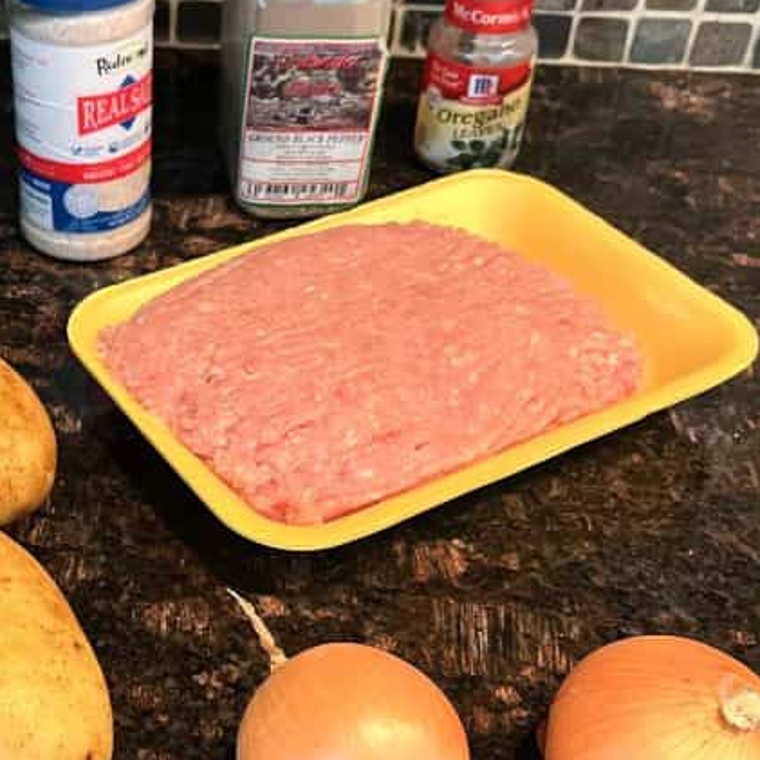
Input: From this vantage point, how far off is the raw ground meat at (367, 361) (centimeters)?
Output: The depth is 74.0 cm.
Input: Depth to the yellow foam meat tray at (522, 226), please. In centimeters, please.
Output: Roughly 84.0 cm from the viewpoint.
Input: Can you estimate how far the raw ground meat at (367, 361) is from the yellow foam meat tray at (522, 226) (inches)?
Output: ~5.6 in
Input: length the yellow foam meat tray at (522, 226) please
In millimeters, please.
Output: My estimate is 248 mm.
